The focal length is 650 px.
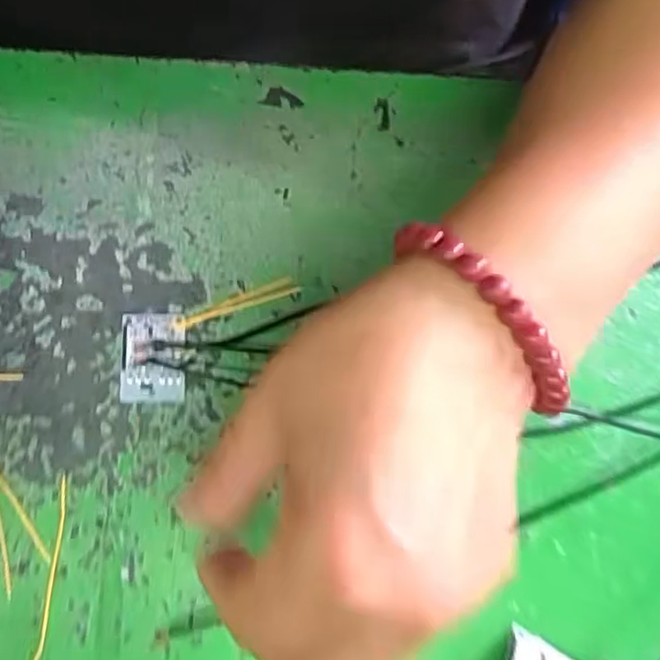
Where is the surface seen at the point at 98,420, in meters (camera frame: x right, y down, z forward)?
(-0.090, 0.032, 0.252)

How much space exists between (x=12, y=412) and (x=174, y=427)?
62 mm

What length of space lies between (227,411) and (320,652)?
94 mm

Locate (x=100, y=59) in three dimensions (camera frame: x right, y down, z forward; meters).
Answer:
(-0.102, -0.120, 0.257)

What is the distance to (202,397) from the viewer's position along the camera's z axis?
0.852 ft

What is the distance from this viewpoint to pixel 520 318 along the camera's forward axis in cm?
18.7

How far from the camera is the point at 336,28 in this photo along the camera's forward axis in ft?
0.94

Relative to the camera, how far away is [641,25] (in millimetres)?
214

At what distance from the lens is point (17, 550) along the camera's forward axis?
0.24 metres

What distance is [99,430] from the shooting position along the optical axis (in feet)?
0.82

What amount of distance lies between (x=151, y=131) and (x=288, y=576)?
0.18 m

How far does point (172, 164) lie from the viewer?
26.1 centimetres

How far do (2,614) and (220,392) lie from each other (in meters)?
0.11

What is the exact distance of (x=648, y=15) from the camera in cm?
21.4

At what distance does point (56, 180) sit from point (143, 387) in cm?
9.3

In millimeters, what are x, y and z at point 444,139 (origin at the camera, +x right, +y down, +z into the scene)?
(49, -86, 289)

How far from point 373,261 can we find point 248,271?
5.1 centimetres

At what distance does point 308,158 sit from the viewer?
273 mm
